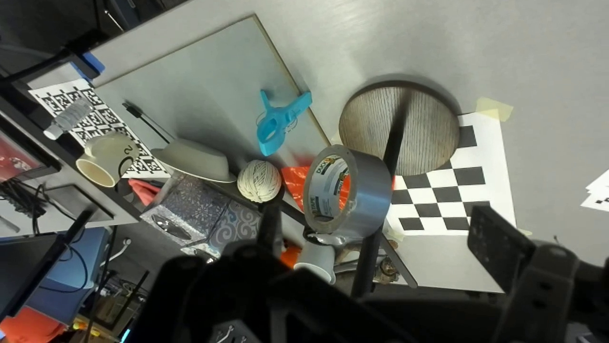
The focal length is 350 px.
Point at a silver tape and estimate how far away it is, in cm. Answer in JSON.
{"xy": [352, 222], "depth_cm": 35.5}
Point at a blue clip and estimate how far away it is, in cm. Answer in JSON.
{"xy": [279, 116], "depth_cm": 46.9}
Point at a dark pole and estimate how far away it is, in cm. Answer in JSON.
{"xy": [367, 262], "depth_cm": 36.7}
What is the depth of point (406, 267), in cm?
81.4
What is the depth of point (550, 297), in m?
0.09
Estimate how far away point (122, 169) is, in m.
0.73
